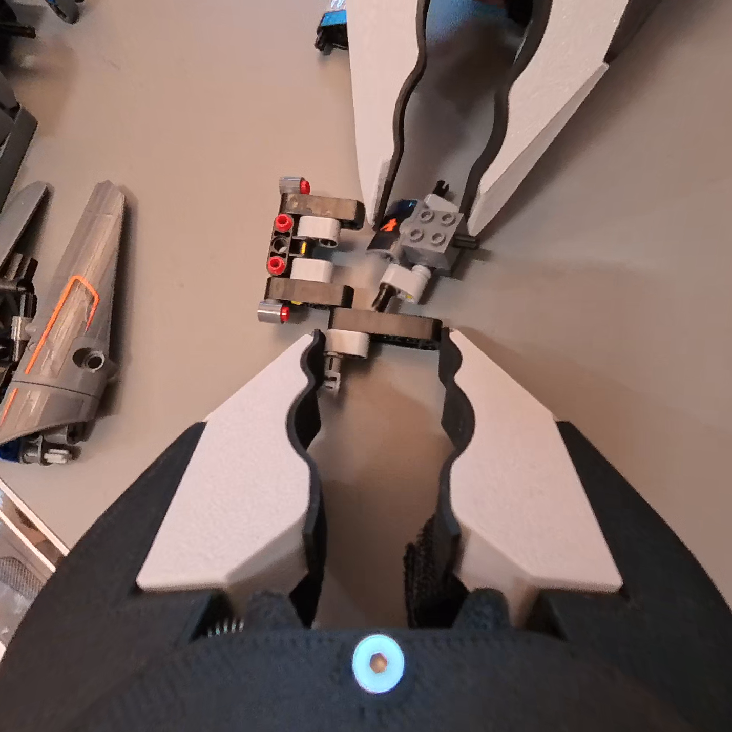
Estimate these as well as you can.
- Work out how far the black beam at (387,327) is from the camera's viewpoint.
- The depth is 5.5 in.
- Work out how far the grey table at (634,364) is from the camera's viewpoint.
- The depth is 5.8 in.
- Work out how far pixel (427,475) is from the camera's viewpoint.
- The depth is 5.6 in.
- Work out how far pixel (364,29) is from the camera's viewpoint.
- The depth is 4.6 in.
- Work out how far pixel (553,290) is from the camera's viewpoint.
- The depth is 6.1 in.
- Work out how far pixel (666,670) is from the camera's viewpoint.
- The depth is 2.0 in.
